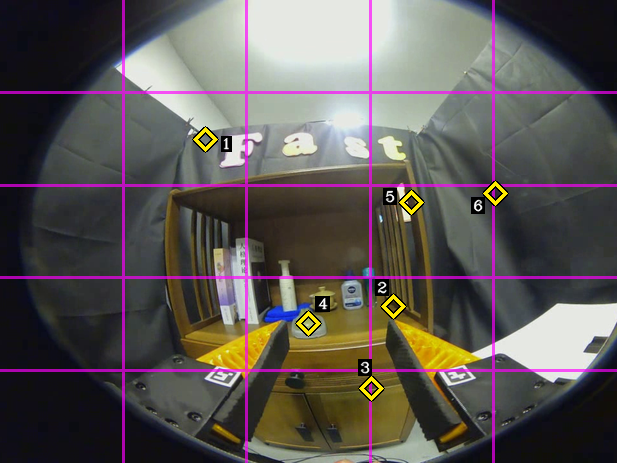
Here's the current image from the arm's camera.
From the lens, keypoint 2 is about 56.4 cm away.
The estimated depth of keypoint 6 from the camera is 75.3 cm.
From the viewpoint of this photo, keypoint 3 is 28.7 cm away.
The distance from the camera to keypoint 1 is 130.9 cm.
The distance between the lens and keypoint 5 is 38.4 cm.
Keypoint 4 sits 40.5 cm from the camera.
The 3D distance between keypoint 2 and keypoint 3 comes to 32.6 cm.
